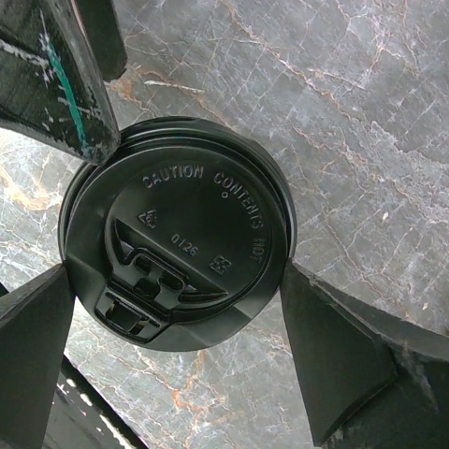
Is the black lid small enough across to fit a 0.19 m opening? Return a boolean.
true
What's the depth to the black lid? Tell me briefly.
Approximately 0.141 m.
